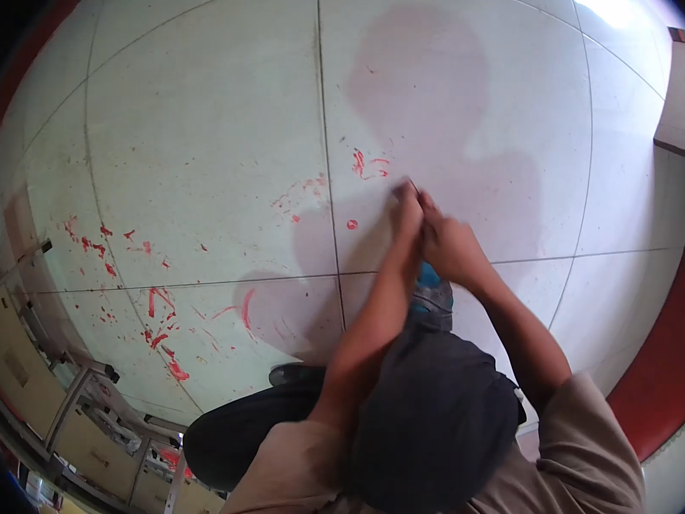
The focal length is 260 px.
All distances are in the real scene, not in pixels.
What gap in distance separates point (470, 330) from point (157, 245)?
0.779m

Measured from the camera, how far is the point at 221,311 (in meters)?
0.569

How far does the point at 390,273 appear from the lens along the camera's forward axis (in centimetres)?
35.8

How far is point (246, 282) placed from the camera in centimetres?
53.2

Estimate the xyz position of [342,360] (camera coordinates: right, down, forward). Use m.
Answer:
(-0.002, 0.139, 0.336)

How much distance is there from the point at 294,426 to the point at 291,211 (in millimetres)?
346

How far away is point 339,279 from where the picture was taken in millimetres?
522

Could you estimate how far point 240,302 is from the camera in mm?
556

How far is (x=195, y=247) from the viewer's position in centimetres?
49.3

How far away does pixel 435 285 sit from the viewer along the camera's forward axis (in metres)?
0.474

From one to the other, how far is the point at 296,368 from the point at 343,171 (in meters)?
0.491

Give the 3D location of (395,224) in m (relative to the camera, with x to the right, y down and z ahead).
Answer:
(0.078, -0.048, 0.382)

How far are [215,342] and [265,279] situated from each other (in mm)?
268

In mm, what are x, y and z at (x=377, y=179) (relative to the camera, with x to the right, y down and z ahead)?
(59, -133, 434)

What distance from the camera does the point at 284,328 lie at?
1.910 feet

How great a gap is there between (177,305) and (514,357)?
71.6cm

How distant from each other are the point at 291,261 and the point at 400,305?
242 millimetres

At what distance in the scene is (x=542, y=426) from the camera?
20.4 centimetres
